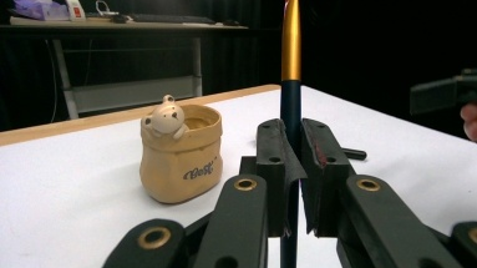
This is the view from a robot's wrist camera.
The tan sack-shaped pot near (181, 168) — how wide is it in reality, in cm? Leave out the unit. 7.1
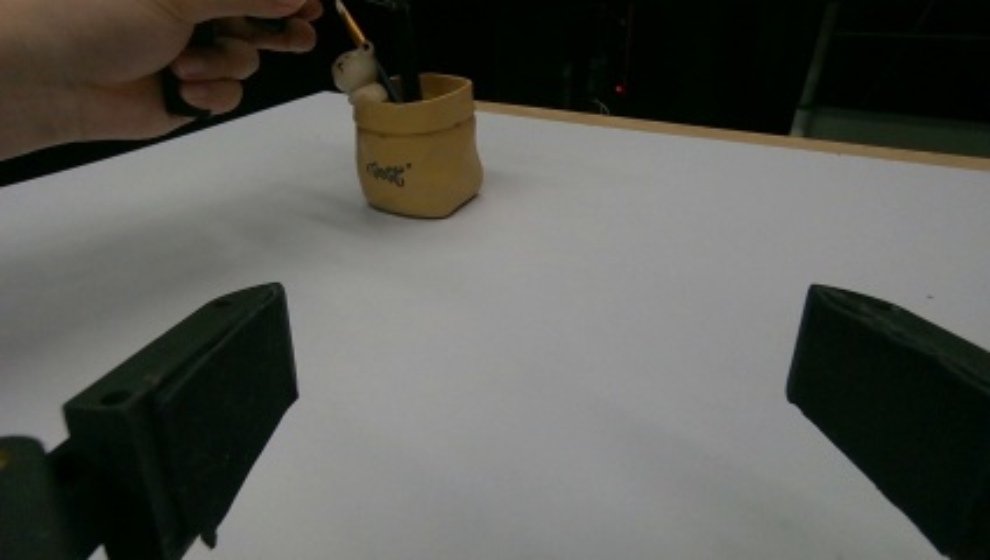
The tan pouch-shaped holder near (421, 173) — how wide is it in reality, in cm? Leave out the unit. 7.5
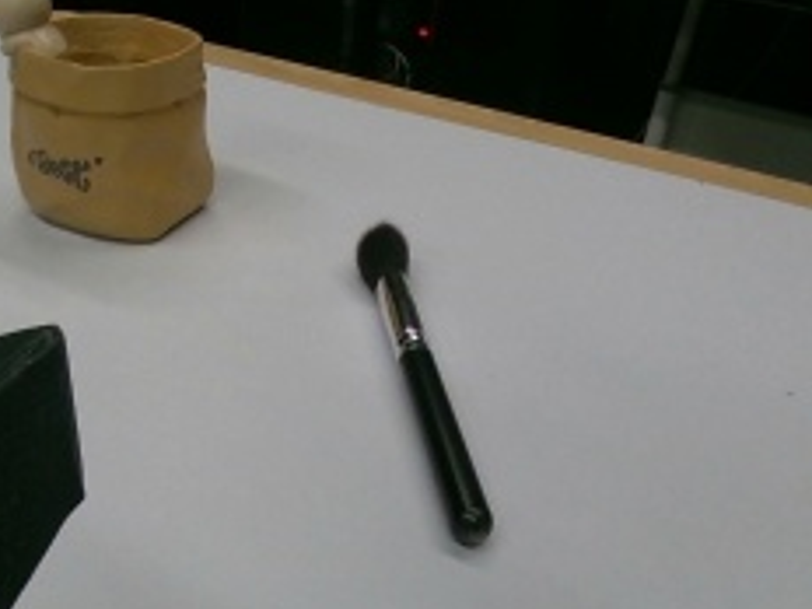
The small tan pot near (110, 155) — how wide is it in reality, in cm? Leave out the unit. 7.7
